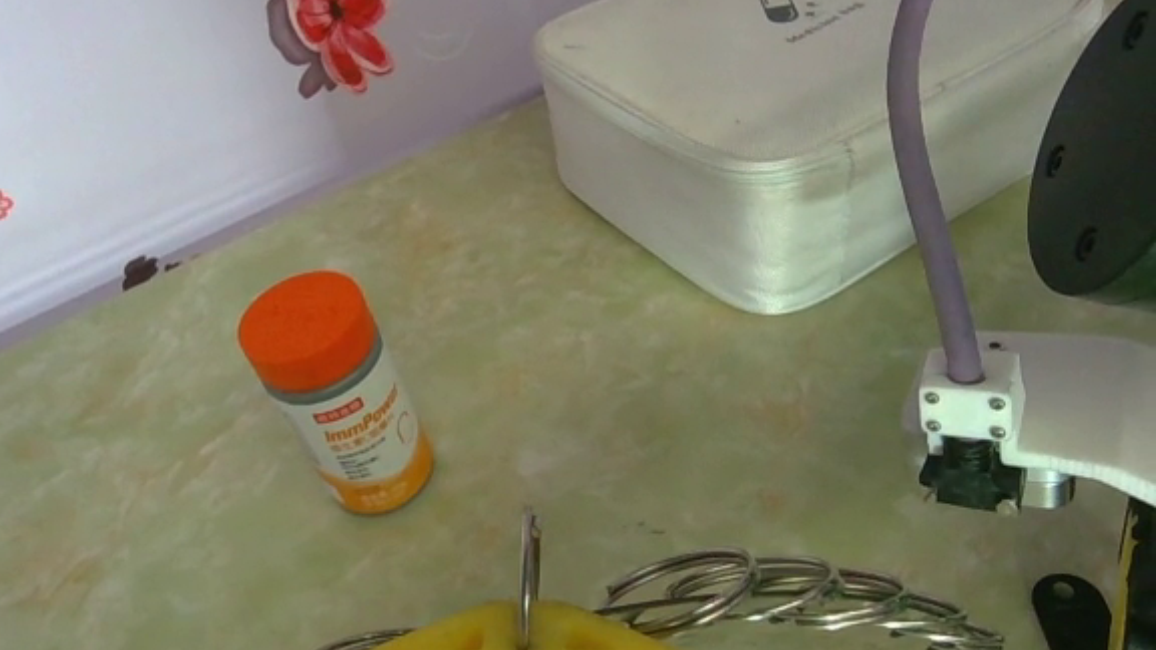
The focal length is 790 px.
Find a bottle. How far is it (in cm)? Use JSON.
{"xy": [316, 350], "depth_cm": 29.6}
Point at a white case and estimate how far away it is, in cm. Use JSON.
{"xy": [717, 89], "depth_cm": 40.1}
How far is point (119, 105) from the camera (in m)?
0.51
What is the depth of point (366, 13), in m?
0.55
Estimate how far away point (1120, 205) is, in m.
0.14
